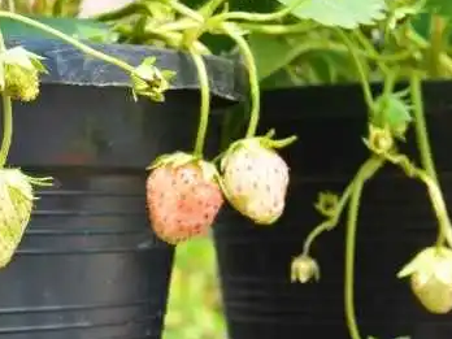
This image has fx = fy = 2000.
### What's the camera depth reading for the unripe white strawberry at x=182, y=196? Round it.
20 in

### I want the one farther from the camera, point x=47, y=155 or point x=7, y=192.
point x=47, y=155

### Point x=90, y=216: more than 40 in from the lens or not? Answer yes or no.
no

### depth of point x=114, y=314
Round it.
23 in

